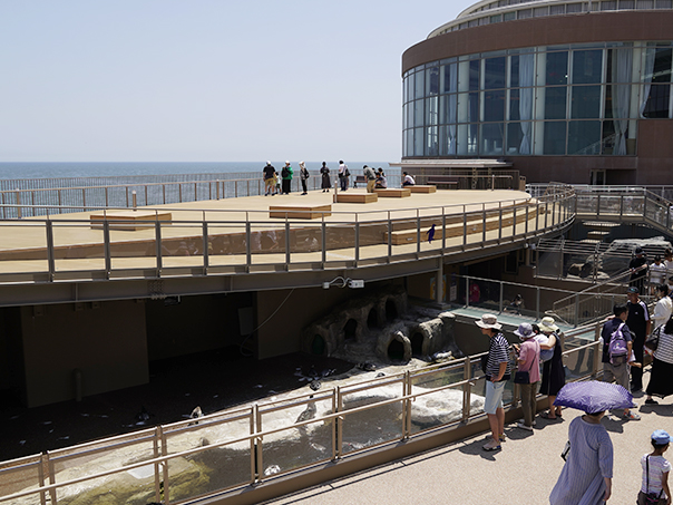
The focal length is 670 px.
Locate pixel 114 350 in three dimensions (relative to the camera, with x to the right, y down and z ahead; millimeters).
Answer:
(-5695, 2524, 17623)

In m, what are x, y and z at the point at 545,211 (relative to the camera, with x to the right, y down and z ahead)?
(8.50, -1.68, 26.86)

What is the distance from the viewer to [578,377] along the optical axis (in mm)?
11178

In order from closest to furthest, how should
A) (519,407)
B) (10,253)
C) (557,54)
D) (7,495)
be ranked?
(7,495) → (519,407) → (10,253) → (557,54)

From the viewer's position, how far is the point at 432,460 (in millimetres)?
8848

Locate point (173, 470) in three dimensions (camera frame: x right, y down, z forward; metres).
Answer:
(-1.82, 2.44, 7.61)

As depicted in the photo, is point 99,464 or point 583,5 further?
point 583,5

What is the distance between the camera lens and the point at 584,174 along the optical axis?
132ft

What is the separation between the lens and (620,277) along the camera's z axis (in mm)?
19841

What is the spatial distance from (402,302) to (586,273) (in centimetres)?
753

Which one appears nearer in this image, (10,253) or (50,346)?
(10,253)

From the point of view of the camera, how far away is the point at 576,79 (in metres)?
40.3

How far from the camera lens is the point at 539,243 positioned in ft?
86.1

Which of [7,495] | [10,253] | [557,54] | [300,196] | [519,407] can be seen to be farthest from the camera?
[557,54]

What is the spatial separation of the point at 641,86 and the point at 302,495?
3841 cm

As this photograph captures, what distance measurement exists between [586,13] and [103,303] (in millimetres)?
34338

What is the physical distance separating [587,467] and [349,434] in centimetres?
332

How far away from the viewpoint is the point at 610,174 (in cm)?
4123

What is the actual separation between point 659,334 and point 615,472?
10.4ft

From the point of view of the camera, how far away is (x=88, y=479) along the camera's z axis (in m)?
7.21

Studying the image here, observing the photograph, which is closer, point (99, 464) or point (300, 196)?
point (99, 464)

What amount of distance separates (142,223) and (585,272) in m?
16.2

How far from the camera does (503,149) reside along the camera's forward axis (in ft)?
141
